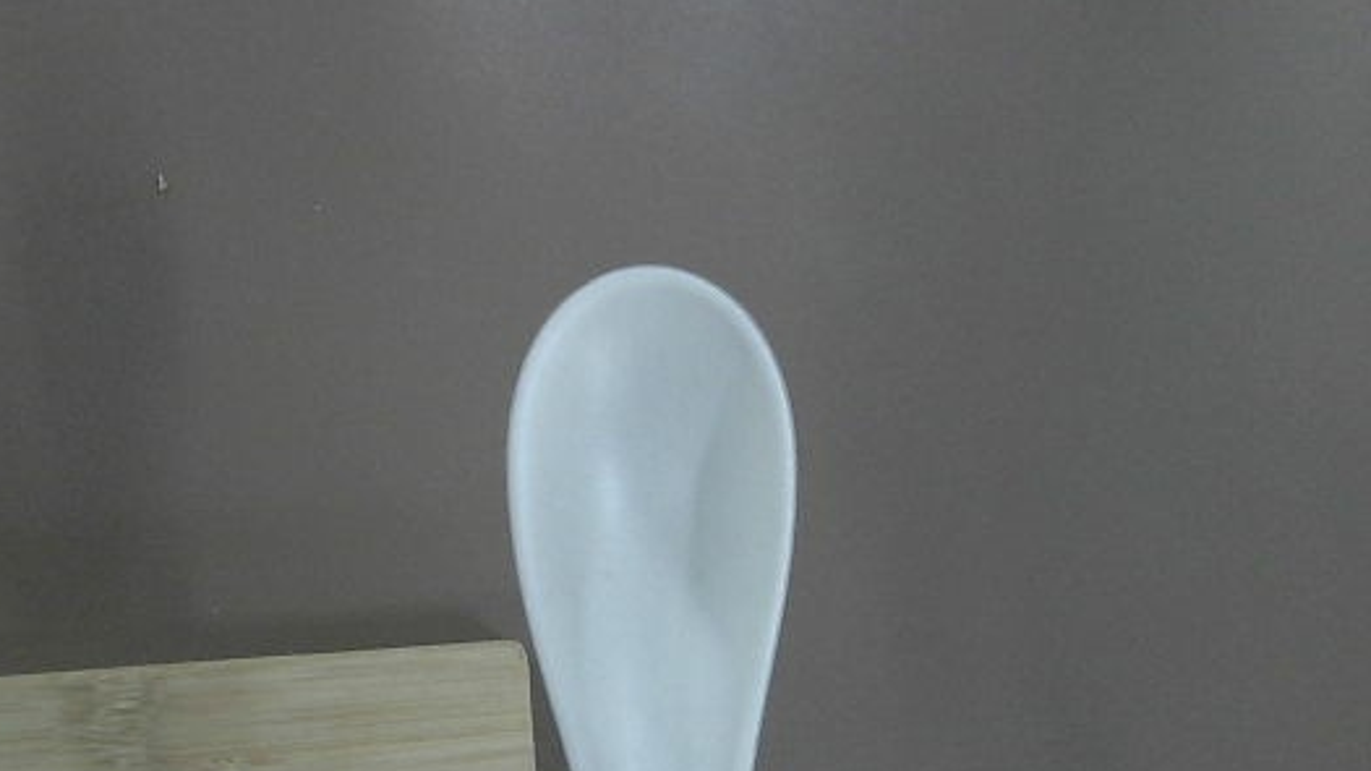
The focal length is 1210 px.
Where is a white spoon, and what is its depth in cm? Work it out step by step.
Position in the image: (651, 547)
Edge pixels: (531, 640), (776, 640)
Size in pixels = 776 - 531 = 245 px
True size ~ 3.3 cm
Depth = focal length * true size / size in pixels = 1210 * 3.3 / 245 = 16.3 cm
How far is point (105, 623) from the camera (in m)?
0.26
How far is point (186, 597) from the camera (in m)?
0.26
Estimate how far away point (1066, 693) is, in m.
0.30
